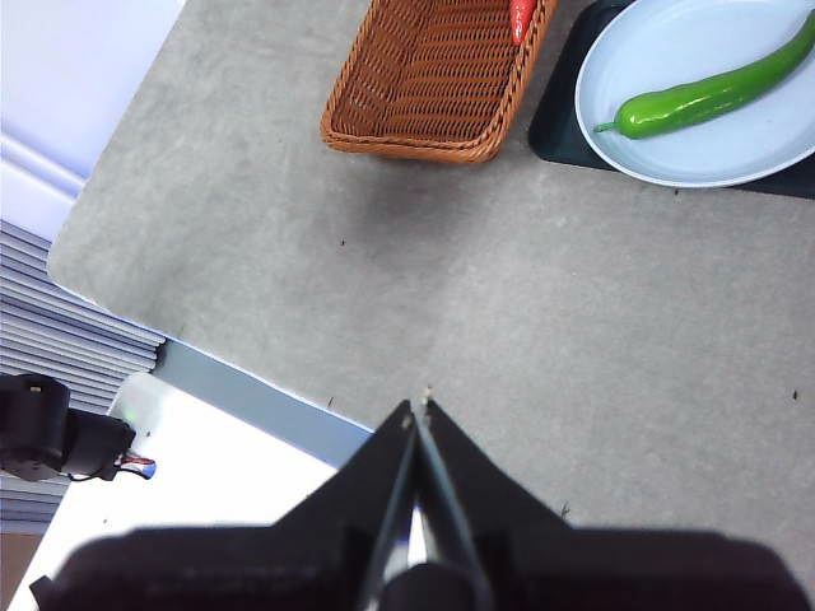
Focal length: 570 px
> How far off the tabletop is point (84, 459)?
Measured up from the tabletop, point (84, 459) is at 1.9 in.
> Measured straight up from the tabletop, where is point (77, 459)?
Relative to the tabletop, the height of point (77, 459) is 2.1 in.
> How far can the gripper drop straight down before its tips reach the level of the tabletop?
To bring its tips level with the tabletop, the hand must descend 11.7 in.
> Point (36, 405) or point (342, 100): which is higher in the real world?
The one that's higher is point (36, 405).
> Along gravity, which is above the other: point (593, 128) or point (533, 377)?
Of point (593, 128) and point (533, 377), point (593, 128) is higher.
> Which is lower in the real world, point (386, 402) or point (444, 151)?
Of point (386, 402) and point (444, 151), point (386, 402) is lower.
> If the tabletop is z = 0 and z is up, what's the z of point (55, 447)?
Relative to the tabletop, the height of point (55, 447) is 3.8 in.
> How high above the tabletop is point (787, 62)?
Measured up from the tabletop, point (787, 62) is at 0.9 in.
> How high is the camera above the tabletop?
The camera is 16.4 in above the tabletop.
